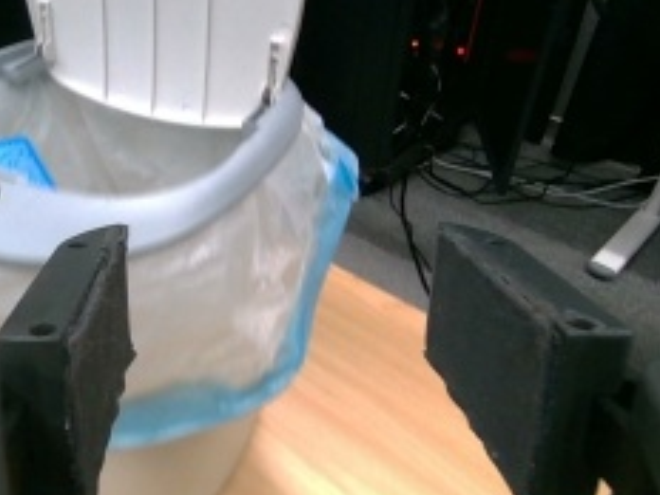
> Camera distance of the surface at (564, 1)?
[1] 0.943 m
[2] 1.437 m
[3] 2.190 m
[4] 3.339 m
2
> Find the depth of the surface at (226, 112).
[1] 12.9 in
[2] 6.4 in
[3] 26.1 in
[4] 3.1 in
1
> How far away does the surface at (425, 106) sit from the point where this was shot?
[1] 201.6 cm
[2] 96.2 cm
1
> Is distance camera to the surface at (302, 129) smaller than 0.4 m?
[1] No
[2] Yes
2
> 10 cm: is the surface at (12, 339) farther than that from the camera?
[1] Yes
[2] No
2
